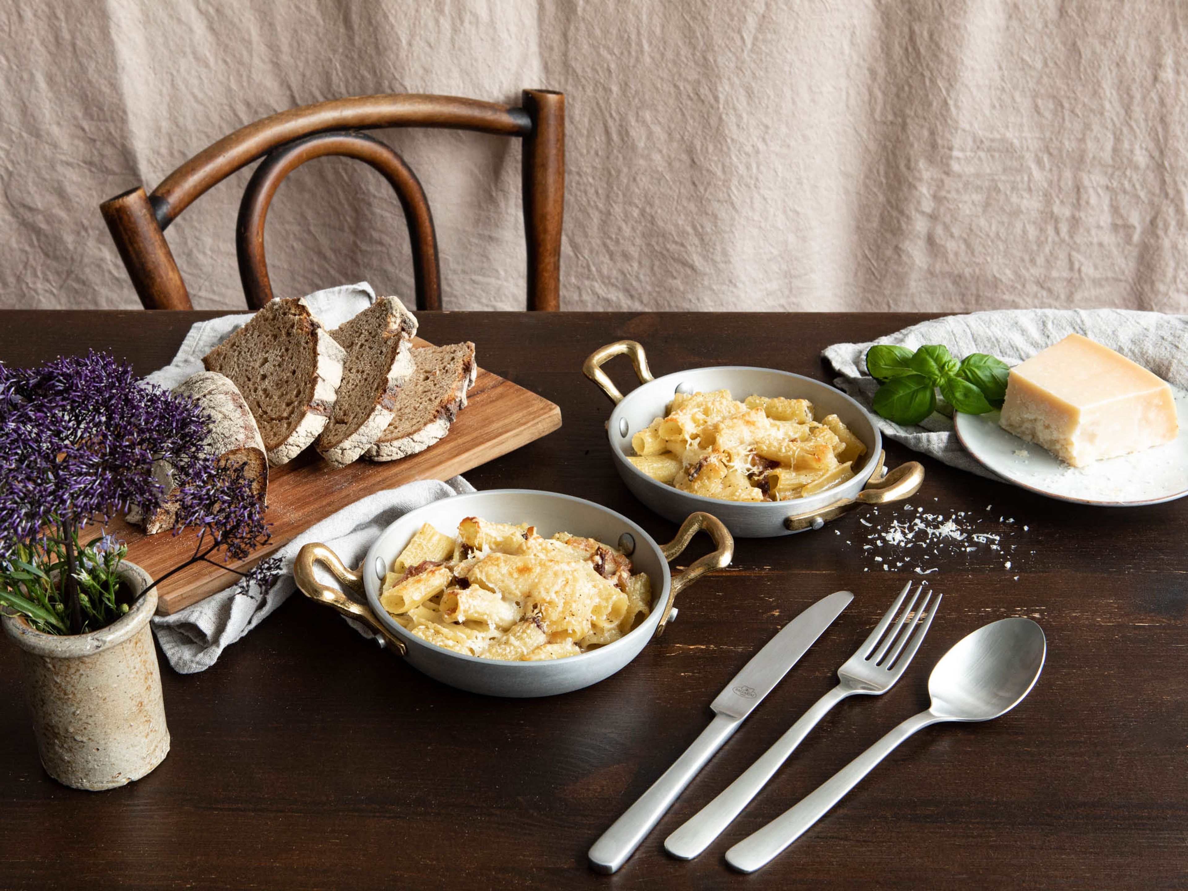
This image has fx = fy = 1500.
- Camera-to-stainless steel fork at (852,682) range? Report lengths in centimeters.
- 73 centimeters.
